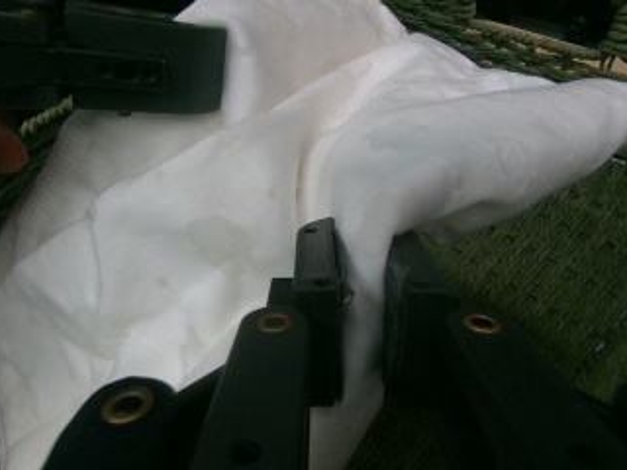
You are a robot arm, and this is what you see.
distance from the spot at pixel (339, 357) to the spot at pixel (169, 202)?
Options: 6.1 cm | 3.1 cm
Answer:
6.1 cm
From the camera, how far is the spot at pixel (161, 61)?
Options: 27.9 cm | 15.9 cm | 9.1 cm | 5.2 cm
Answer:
9.1 cm
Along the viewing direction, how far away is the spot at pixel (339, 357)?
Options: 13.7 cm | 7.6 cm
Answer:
7.6 cm
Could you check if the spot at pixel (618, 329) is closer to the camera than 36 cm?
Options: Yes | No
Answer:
Yes
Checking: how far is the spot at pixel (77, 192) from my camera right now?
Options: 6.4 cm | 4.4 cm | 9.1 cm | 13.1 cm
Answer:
13.1 cm
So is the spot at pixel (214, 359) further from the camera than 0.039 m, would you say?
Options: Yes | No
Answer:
Yes
